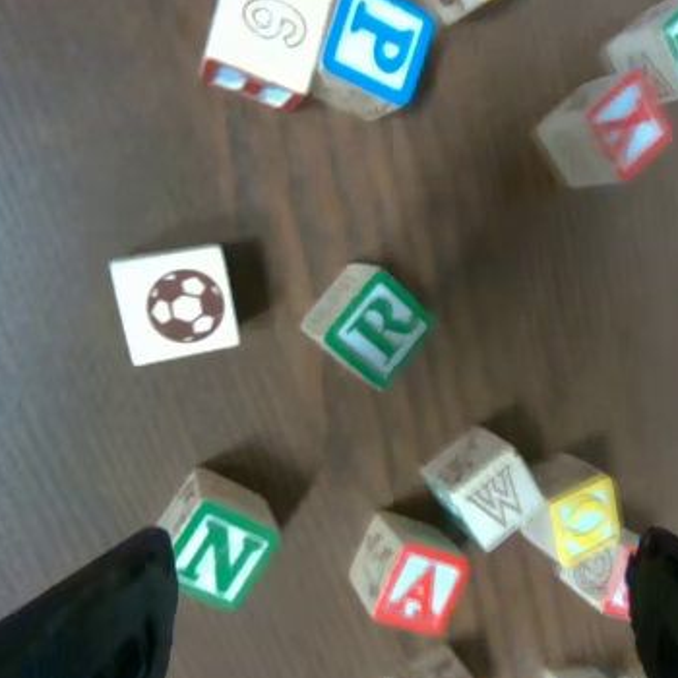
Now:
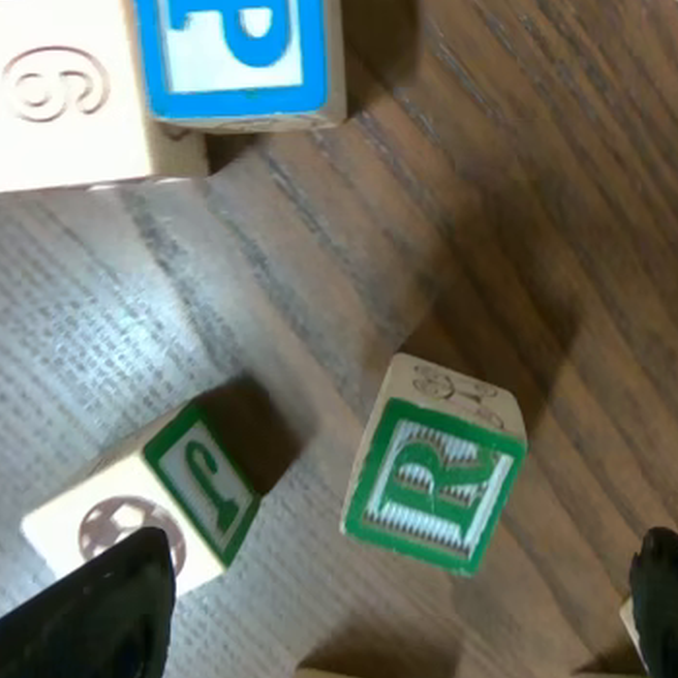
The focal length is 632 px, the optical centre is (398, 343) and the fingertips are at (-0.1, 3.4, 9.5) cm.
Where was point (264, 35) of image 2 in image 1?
[391, 59]
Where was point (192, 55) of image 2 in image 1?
[353, 47]
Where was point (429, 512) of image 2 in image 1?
[372, 341]
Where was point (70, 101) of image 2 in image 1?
[280, 34]
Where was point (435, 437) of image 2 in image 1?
[392, 300]
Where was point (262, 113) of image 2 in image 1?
[372, 93]
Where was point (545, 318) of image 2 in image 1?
[437, 277]
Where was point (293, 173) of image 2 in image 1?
[335, 135]
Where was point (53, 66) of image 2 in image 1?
[280, 12]
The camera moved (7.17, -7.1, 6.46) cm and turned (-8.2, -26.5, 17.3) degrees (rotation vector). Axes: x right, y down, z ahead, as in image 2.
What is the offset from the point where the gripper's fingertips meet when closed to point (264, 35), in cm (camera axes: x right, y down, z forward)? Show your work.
In image 1: (391, 59)
Lens distortion: small
Without the rotation = (391, 59) rotated by (8.2, 26.5, -17.3) degrees = (592, -116)
Disparity in x = 592 - 264 = 328 px
Pixels from centre = 592 - 398 = 194 px
Depth = (focal length * move right - pixels from centre * move ahead) / disparity = (632 * 7.17 - 194 * 6.46) / 328 = (4531.44 - 1253.24) / 328 = 3278.2 / 328 = 10.0 cm
Right of the camera = (x - centre x) * depth / focal length = (264 - 398) * 10.0 / 632 = -2.1 cm
Down from the camera = (y - centre y) * depth / focal length = (35 - 343) * 10.0 / 632 = -4.9 cm
From the fingertips = (right, down, depth) - fingertips = (-2.1, -4.9, 10.0) - (-0.1, 3.4, 9.5) = (-2.0, -8.3, 0.5) cm
If I closed now, would that point be between the fingertips? no
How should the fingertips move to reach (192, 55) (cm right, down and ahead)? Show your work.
In image 1: (353, 47)
Lens distortion: small
Without the rotation = (353, 47) rotated by (8.2, 26.5, -17.3) degrees = (546, -105)
Disparity in x = 546 - 192 = 354 px
Pixels from centre = 546 - 398 = 148 px
Depth = (focal length * move right - pixels from centre * move ahead) / disparity = (632 * 7.17 - 148 * 6.46) / 354 = (4531.44 - 956.08) / 354 = 3575.36 / 354 = 10.1 cm
Right of the camera = (x - centre x) * depth / focal length = (192 - 398) * 10.1 / 632 = -3.3 cm
Down from the camera = (y - centre y) * depth / focal length = (55 - 343) * 10.1 / 632 = -4.6 cm
From the fingertips = (right, down, depth) - fingertips = (-3.3, -4.6, 10.1) - (-0.1, 3.4, 9.5) = (-3.2, -8.0, 0.6) cm
If I closed now, would that point be between the fingertips? no
